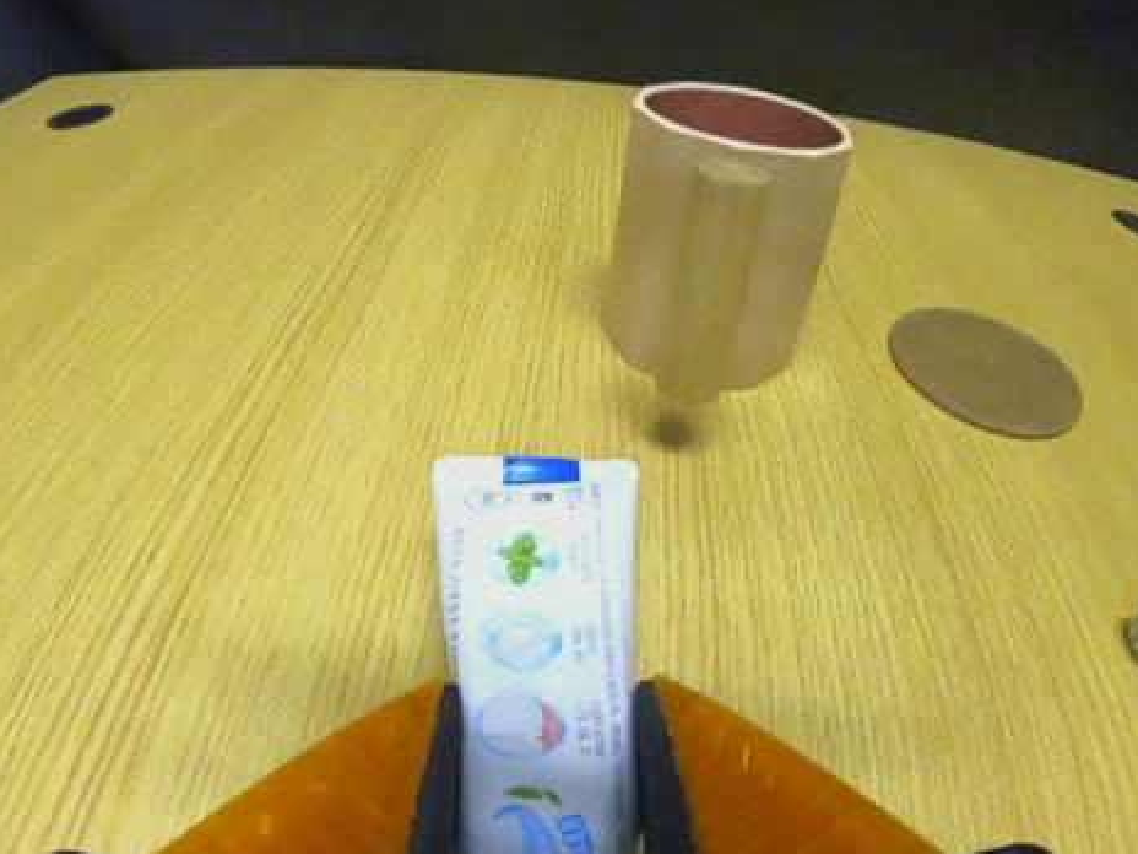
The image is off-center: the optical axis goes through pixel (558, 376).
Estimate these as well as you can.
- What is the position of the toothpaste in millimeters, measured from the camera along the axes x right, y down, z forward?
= [-3, 27, 130]
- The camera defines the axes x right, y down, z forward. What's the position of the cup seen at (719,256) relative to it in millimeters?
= [42, -35, 194]
